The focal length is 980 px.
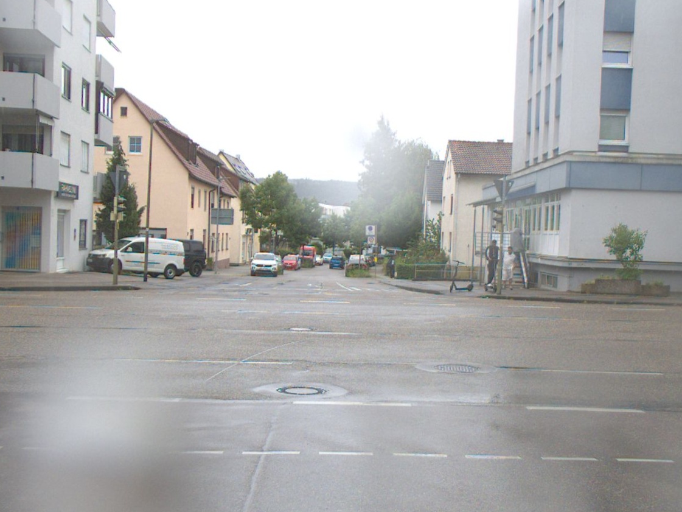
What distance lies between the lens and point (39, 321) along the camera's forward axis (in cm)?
2182

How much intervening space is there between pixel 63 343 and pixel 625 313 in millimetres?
14952

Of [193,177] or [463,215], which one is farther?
[463,215]

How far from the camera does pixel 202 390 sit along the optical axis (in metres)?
13.4

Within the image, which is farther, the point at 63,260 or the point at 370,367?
the point at 63,260

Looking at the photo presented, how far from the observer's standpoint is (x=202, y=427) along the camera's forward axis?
10667 millimetres

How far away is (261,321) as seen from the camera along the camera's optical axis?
73.8 ft

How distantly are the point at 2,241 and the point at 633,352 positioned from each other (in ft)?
93.6

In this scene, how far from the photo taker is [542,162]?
4373 cm

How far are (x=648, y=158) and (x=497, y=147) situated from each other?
135 ft

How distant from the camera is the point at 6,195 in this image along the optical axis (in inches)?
1562

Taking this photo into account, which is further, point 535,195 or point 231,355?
point 535,195

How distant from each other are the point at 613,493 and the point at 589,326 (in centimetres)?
1579

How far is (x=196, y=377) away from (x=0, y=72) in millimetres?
28451

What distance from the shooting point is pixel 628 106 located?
123 feet

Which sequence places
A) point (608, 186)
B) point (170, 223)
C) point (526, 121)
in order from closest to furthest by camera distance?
point (608, 186) → point (526, 121) → point (170, 223)

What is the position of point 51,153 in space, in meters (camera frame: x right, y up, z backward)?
(-11.68, 3.95, -39.75)

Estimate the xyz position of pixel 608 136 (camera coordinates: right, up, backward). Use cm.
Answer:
(1025, 436, -3787)

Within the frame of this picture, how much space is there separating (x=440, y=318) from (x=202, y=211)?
51.0 m

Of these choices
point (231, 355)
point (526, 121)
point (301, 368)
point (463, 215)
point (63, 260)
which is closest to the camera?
point (301, 368)

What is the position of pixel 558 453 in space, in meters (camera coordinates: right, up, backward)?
(2.11, -1.82, -9.46)

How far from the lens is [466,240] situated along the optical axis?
245 feet

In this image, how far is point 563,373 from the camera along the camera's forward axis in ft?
51.3
